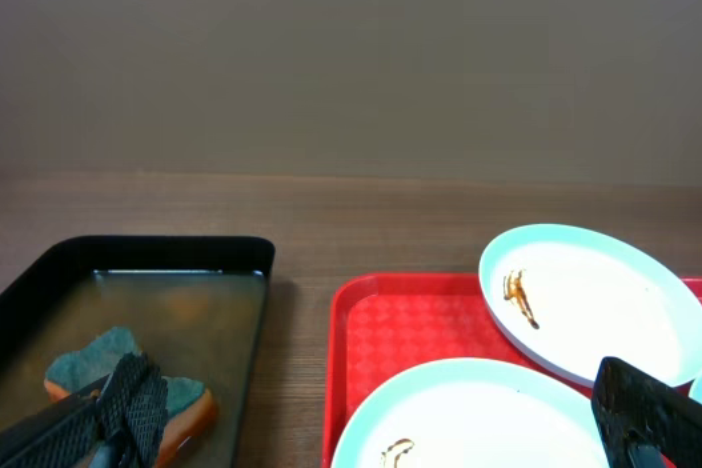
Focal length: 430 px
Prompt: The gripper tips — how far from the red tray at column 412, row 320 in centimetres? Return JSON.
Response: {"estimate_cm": 26.7}

